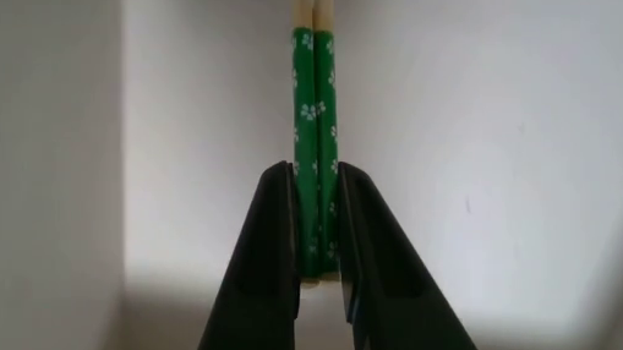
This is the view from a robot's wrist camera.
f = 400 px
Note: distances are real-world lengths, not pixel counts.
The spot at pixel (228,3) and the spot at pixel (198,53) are 29 mm apart.
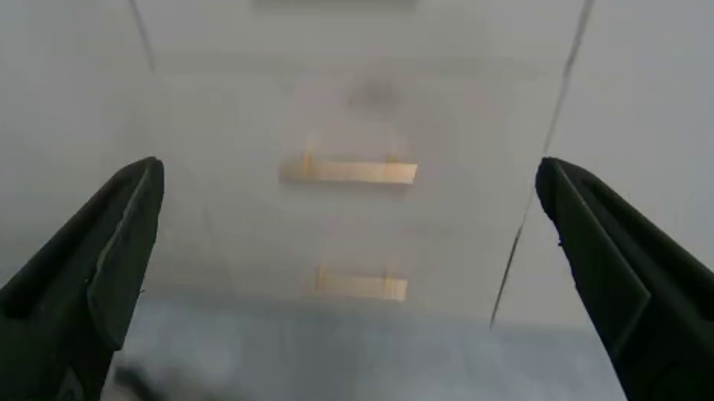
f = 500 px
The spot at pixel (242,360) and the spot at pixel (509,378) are 427 mm apart.
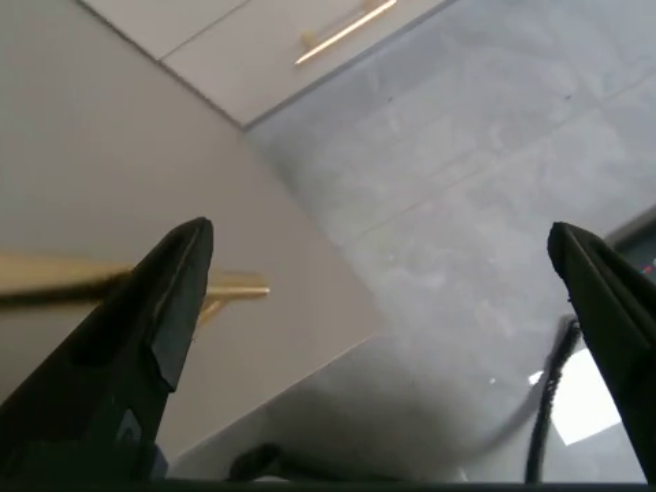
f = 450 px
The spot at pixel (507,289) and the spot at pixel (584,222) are 163 mm apart.
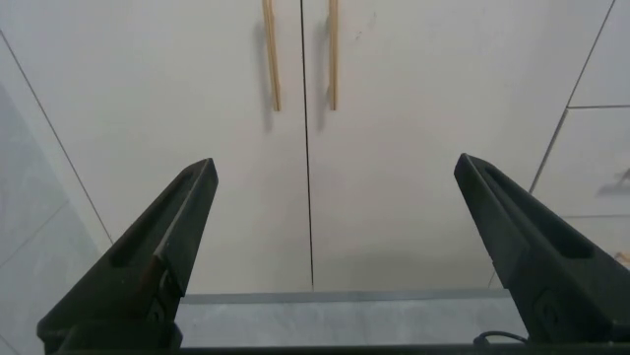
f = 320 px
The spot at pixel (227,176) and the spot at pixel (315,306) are 446 mm apart.
